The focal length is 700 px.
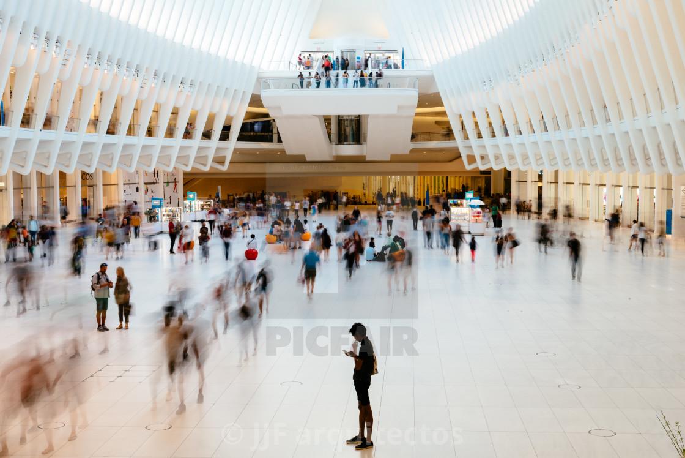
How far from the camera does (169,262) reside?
21.2 meters

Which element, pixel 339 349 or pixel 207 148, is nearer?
pixel 339 349

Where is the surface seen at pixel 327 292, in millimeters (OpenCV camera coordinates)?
(-338, 1427, 15891)

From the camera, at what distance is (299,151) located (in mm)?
44625

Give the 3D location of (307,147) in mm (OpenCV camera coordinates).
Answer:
(-2141, -5058, 43656)

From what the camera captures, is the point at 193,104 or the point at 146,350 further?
the point at 193,104

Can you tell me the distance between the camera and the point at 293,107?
35.9 m

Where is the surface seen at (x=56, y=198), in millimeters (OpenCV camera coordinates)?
(-13466, -1455, 33188)

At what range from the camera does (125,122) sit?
29.6 m

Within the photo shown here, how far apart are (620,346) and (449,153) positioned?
41.5m

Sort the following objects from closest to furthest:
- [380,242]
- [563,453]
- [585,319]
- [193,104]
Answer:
[563,453] → [585,319] → [380,242] → [193,104]

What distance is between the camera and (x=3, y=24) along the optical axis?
20188 millimetres

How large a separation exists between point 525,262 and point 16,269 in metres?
13.9

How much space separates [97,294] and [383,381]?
17.3 feet

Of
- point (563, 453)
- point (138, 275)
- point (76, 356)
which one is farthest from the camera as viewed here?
point (138, 275)

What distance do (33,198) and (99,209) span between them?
6.26m

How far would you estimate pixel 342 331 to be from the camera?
39.2ft

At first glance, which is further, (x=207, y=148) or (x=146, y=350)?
(x=207, y=148)

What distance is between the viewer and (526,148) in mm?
33844

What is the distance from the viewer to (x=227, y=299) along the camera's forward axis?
1424 centimetres

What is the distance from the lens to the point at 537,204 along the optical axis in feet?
151

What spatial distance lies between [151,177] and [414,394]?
3729 centimetres

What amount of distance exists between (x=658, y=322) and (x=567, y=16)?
15.6 meters
